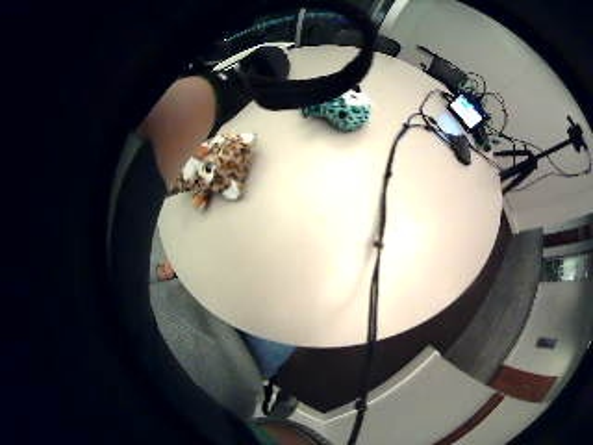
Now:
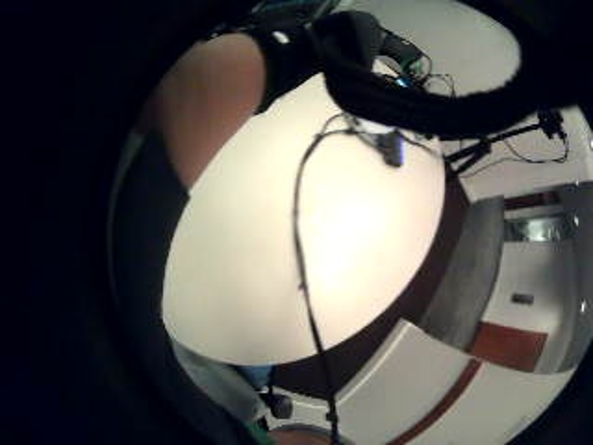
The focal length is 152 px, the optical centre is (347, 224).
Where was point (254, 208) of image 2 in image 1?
[349, 164]
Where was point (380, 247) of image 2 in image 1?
[458, 228]
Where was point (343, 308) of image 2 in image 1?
[421, 286]
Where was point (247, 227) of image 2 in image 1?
[339, 178]
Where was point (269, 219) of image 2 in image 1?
[364, 176]
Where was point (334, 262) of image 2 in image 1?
[421, 231]
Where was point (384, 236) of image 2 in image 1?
[461, 218]
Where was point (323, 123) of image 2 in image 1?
[407, 117]
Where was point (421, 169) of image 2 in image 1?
[484, 171]
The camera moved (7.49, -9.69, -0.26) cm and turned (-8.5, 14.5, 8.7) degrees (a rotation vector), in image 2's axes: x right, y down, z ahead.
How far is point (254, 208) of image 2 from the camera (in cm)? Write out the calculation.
In image 1: (349, 164)
Lens distortion: too large to triangulate
Estimated depth ~ 20.5 cm
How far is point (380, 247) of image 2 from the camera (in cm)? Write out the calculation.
In image 1: (458, 228)
Lens distortion: too large to triangulate
Estimated depth ~ 26.9 cm
